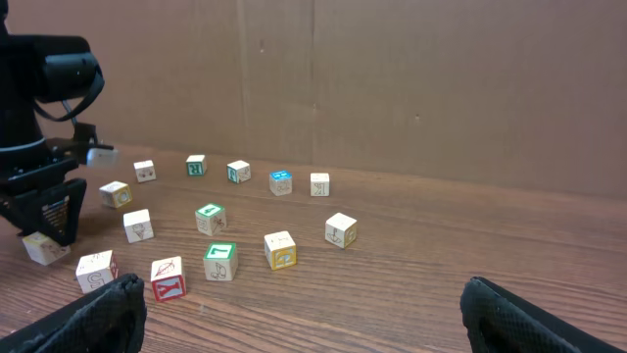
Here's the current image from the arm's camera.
> To tow the pale cube seen at column 44, row 250 further from the centre of the photo, which side of it should the rope be tied to, left or right?
Left.
> The arm must reach the white cube seen at column 340, row 228, starting from the red-edged block seen at column 168, row 289; which direction across the image is that, right or left?
Right.
> If you scatter-plot the objects' pixel coordinates on matplotlib's default y-up axes without inverting them, which of the white cube seen at column 340, row 228 or the red-edged block seen at column 168, row 289 is plotted higher?
The red-edged block.
> To shift a zoomed-in viewing window from the white cube seen at column 340, row 228 over to the red-edged block seen at column 168, row 289, would the window move left or right?
Left.
> If detections are sorted by top-left-origin y in descending order, which comes first, the white cube seen at column 340, row 228 or the red-edged block seen at column 168, row 289?
The red-edged block.
